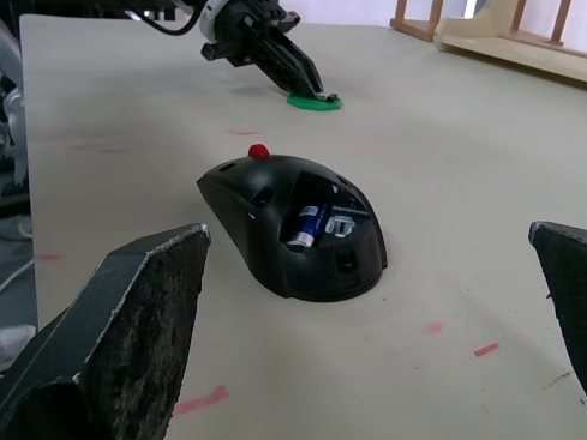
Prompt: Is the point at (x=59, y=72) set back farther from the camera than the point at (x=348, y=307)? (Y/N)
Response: Y.

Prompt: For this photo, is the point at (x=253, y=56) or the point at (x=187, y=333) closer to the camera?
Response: The point at (x=187, y=333).

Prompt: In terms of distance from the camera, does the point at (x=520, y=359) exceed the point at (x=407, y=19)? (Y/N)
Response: N.

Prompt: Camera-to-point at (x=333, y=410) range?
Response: 13.8 cm.

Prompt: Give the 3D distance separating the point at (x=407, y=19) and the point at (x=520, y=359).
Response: 82.5 cm.

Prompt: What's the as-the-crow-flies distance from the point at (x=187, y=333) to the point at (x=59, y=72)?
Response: 41.0 cm.

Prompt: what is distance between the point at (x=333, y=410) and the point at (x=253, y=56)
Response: 33.6 cm.

